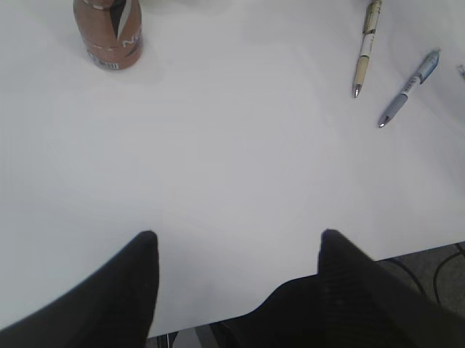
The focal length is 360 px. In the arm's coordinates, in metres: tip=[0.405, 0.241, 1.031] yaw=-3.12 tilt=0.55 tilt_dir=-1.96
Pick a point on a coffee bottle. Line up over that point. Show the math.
Coffee bottle: pixel (109, 32)
Going straight down, the gripper lands at: (177, 223)
Offset right in the picture ≈ -0.067 m
Offset up in the picture ≈ 0.163 m
Picture right, in the arm's axes = (cos(yaw), sin(yaw)) = (cos(-3.12), sin(-3.12)) = (-1.000, -0.022)
Picture up, in the arm's axes = (-sin(yaw), cos(yaw)) = (0.022, -1.000)
Move = offset right * picture right + offset up * picture up = -0.067 * (-1.000, -0.022) + 0.163 * (0.022, -1.000) = (0.071, -0.162) m
Target = tip + move = (0.405, 0.241) + (0.071, -0.162) = (0.476, 0.079) m
Length of the move = sqrt(0.071^2 + (-0.162)^2) = 0.177 m
Already lined up (within 0.02 m)? 0.177 >= 0.02, so no
